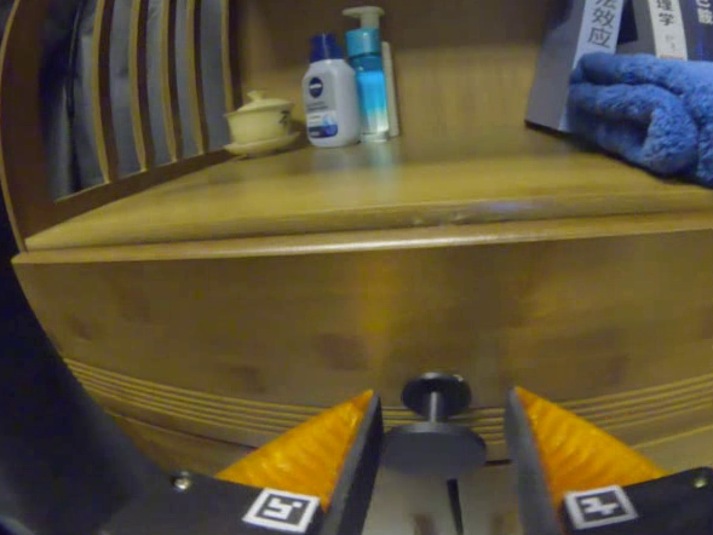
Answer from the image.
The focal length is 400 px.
Does the desk at column 392, row 202 appear deeper in the image than the small lidded cup at column 259, row 121? Write 1 for yes and 0 for no.
0
Does the spot at pixel column 300, row 401 appear deeper in the image than the drawer knob at column 437, row 398? Write 1 for yes and 0 for no.
1
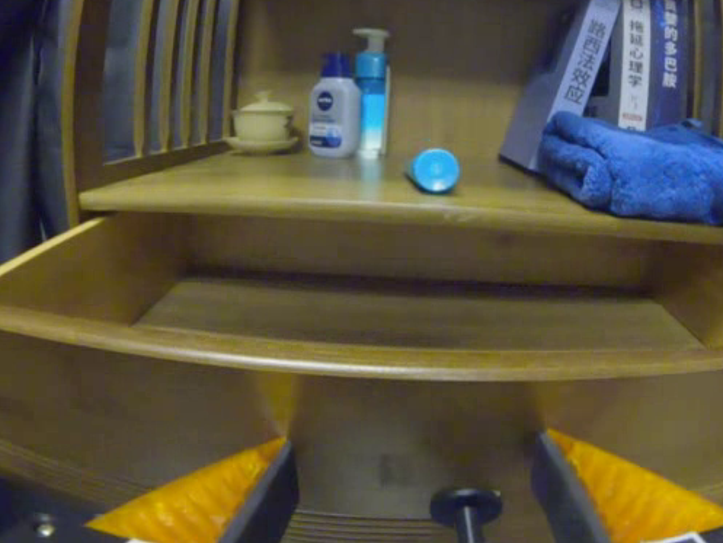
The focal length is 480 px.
Does the blue pump bottle at column 371, row 93 appear deeper in the image than the spot at pixel column 537, row 398? Write 1 for yes and 0 for no.
1
Does the wooden drawer at column 88, row 406 appear deeper in the image than the small lidded cup at column 264, row 121? Write 1 for yes and 0 for no.
0
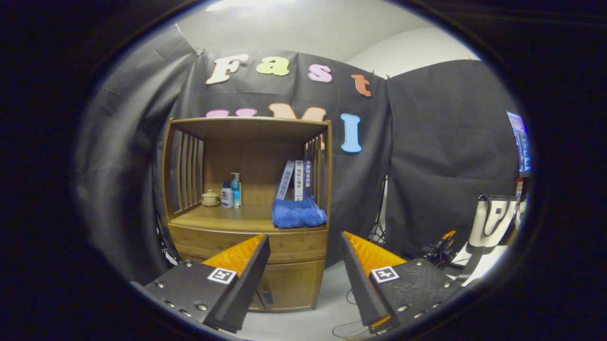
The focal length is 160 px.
Does the spot at pixel column 388, row 202 appear deeper in the image than the countertop at column 227, row 219? Write 1 for yes and 0 for no.
1
Does the folded blue towel at column 298, row 213 appear deeper in the image than the wooden cabinet at column 246, row 208? Write 1 for yes and 0 for no.
0
